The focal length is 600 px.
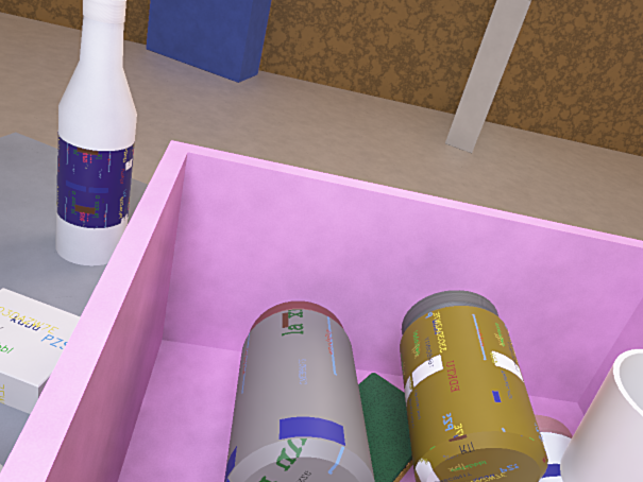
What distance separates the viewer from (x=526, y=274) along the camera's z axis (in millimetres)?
467

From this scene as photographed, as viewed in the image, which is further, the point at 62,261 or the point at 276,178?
the point at 62,261

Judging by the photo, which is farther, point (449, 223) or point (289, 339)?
point (449, 223)

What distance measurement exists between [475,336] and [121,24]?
1.156ft

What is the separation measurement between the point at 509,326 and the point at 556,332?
4.2 centimetres

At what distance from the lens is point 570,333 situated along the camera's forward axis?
1.641 feet

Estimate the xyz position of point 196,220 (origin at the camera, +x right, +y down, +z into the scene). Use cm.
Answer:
(-8.9, -1.5, 43.6)

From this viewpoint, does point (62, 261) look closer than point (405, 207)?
No

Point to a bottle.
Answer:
(96, 138)

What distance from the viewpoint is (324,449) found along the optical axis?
11.54 inches

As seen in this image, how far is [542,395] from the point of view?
538 millimetres

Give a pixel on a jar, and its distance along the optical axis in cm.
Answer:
(467, 399), 33.0 cm

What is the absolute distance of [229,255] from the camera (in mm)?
452

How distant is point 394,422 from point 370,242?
0.133 m

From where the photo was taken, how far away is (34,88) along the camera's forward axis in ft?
8.428

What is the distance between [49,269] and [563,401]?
1.558 feet

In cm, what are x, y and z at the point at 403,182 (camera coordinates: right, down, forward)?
(36.5, -26.3, 266.5)

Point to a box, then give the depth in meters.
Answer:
(2, 348), 0.415 meters

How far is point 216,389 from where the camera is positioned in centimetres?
46.1

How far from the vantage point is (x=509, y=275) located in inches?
18.40
